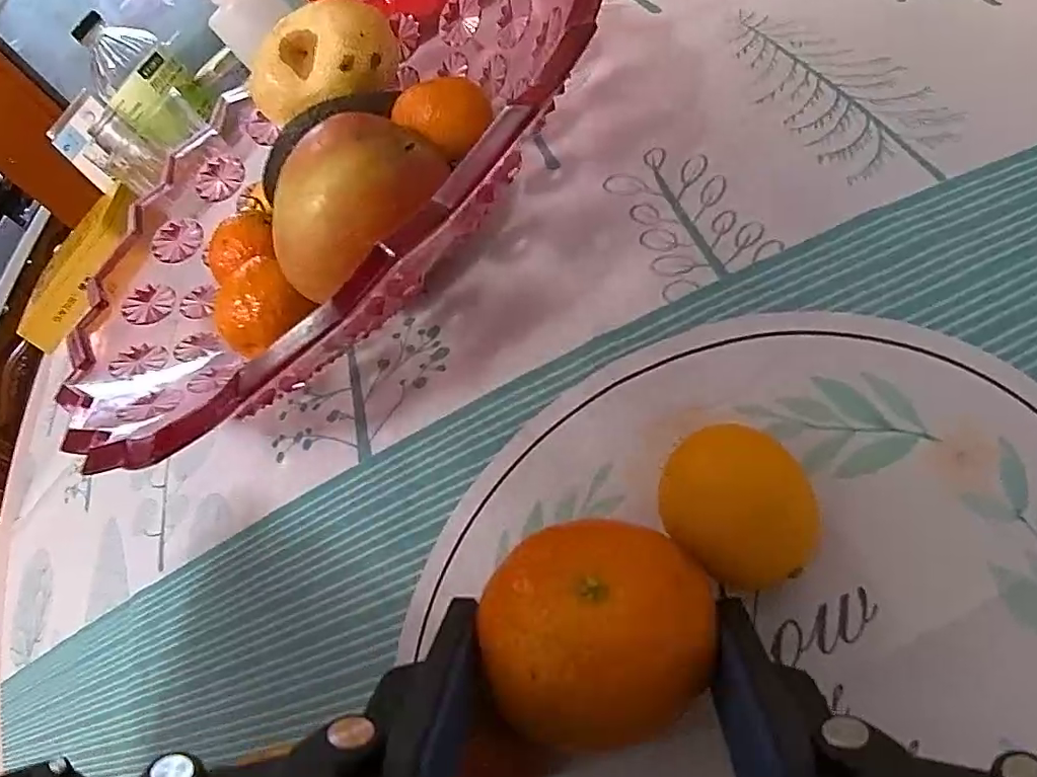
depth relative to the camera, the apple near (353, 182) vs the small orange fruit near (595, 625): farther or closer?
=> Farther.
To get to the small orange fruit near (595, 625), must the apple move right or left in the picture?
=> Right.
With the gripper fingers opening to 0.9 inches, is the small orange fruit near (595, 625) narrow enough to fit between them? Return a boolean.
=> False
